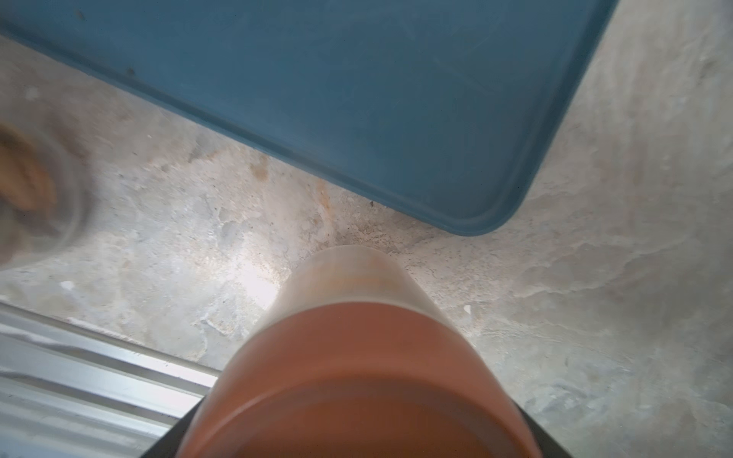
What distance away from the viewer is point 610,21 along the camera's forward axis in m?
0.15

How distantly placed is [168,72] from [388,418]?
0.20 metres

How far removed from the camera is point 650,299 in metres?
0.19

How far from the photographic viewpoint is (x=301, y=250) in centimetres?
17.6

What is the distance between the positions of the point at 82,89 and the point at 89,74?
11mm

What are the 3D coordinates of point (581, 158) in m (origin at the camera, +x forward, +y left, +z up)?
(0.172, -0.152, 0.053)

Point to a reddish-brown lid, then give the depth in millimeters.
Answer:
[356,377], 55 millimeters

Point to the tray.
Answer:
(356, 79)

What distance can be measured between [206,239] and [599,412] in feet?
1.08

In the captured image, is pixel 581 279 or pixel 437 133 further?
pixel 581 279

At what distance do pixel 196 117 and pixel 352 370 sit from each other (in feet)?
0.55

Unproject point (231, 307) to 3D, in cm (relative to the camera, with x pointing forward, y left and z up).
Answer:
(18.1, 8.6, -4.2)

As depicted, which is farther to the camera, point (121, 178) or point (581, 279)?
point (581, 279)

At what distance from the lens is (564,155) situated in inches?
6.75

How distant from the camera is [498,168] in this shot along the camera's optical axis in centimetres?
16.9

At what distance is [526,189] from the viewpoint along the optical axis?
0.548 ft

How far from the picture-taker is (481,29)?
15.2cm

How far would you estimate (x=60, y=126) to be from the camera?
0.16 meters
